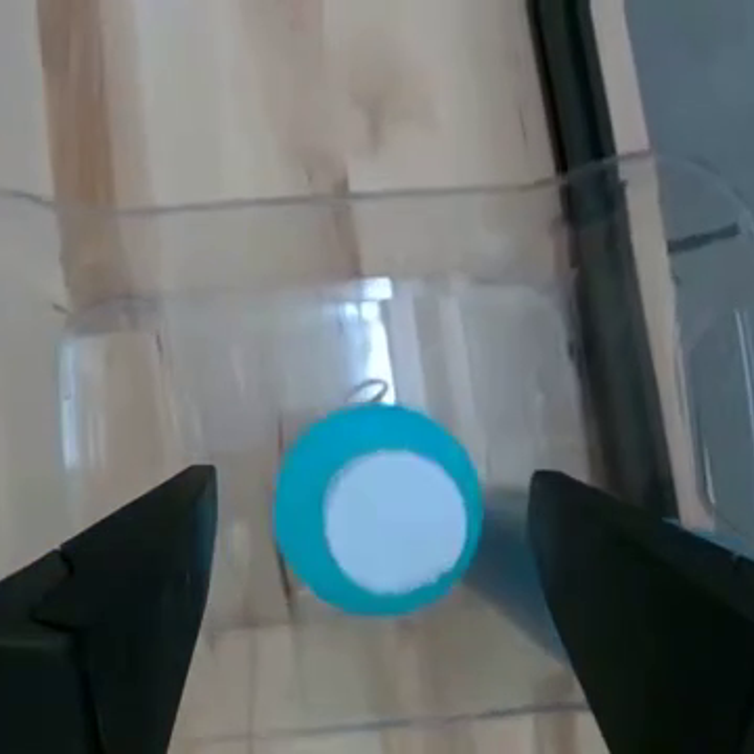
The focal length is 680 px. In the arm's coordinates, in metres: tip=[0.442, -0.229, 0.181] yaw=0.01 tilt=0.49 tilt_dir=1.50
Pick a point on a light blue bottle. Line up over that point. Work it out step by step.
Light blue bottle: at (378, 509)
Where the gripper would land: (355, 490)
Gap right in the picture ≈ 0.004 m
Gap up in the picture ≈ -0.004 m
Picture right, in the arm's axes = (cos(yaw), sin(yaw)) = (cos(0.01), sin(0.01)) = (1.000, 0.010)
Picture up, in the arm's axes = (-sin(yaw), cos(yaw)) = (-0.010, 1.000)
Move = gap right · picture right + gap up · picture up = 0.004 · (1.000, 0.010) + (-0.004) · (-0.010, 1.000) = (0.004, -0.004) m
Goal = tip + move = (0.442, -0.229) + (0.004, -0.004) = (0.446, -0.233) m
Distance to move = √(0.004² + (-0.004)²) = 0.006 m
Lined up before the move (within 0.02 m)? 0.006 < 0.02, so yes
